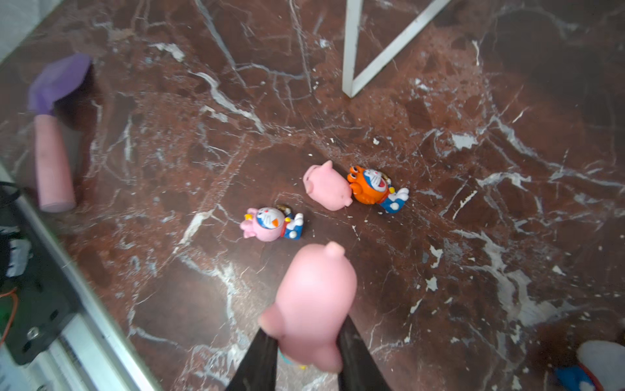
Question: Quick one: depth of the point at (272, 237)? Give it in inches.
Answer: 7.5

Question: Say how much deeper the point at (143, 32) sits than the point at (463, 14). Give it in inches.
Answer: 2.3

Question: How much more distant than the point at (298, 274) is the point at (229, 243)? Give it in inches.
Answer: 5.1

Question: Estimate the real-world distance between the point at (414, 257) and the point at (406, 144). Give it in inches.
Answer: 3.8

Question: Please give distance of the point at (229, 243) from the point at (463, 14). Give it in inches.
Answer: 12.8

